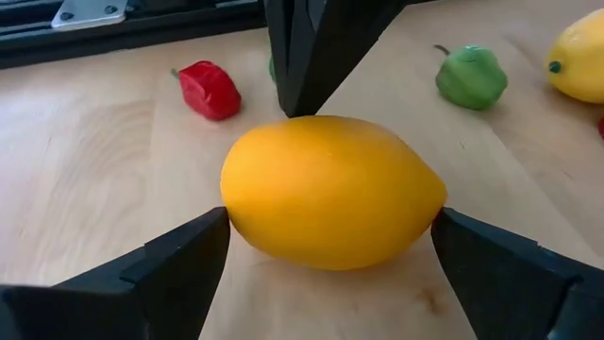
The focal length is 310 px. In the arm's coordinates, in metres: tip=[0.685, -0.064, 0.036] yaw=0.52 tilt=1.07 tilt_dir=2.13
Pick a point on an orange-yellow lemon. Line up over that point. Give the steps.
Orange-yellow lemon: at (332, 192)
Where the gripper would land: (332, 226)
Offset right in the image: about 0.000 m
Offset up in the image: about -0.007 m, after correcting for the viewing angle (in raw pixels, the point is above the landing spot)
Image right, in the arm's axes = (cos(yaw), sin(yaw)) = (cos(0.52), sin(0.52)) = (0.868, 0.497)
Image up, in the arm's axes = (-sin(yaw), cos(yaw)) = (-0.497, 0.868)
Move = offset right * image right + offset up * image up = 0.000 * (0.868, 0.497) + (-0.007) * (-0.497, 0.868) = (0.003, -0.006) m
New position = tip + move = (0.685, -0.064) + (0.003, -0.006) = (0.688, -0.070) m
Length of the move = sqrt(0.003^2 + (-0.006)^2) = 0.007 m
Lined up before the move (within 0.02 m)? 0.007 < 0.02, so yes
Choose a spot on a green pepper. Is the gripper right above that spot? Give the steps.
Green pepper: at (471, 76)
Where the gripper would land: (332, 226)
Offset right in the image: about 0.077 m
Offset up in the image: about 0.085 m
Image right, in the arm's axes = (cos(yaw), sin(yaw)) = (cos(0.52), sin(0.52)) = (0.868, 0.497)
Image up, in the arm's axes = (-sin(yaw), cos(yaw)) = (-0.497, 0.868)
Move = offset right * image right + offset up * image up = 0.077 * (0.868, 0.497) + 0.085 * (-0.497, 0.868) = (0.025, 0.112) m
New position = tip + move = (0.685, -0.064) + (0.025, 0.112) = (0.710, 0.048) m
Length of the move = sqrt(0.025^2 + 0.112^2) = 0.115 m
Lined up (within 0.02 m)? 0.115 >= 0.02, so no
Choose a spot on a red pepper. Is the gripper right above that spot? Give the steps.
Red pepper: at (209, 90)
Where the gripper would land: (332, 226)
Offset right in the image: about -0.060 m
Offset up in the image: about 0.083 m
Image right, in the arm's axes = (cos(yaw), sin(yaw)) = (cos(0.52), sin(0.52)) = (0.868, 0.497)
Image up, in the arm's axes = (-sin(yaw), cos(yaw)) = (-0.497, 0.868)
Move = offset right * image right + offset up * image up = -0.060 * (0.868, 0.497) + 0.083 * (-0.497, 0.868) = (-0.093, 0.042) m
New position = tip + move = (0.685, -0.064) + (-0.093, 0.042) = (0.592, -0.022) m
Length of the move = sqrt((-0.093)^2 + 0.042^2) = 0.102 m
Lined up (within 0.02 m)? 0.102 >= 0.02, so no
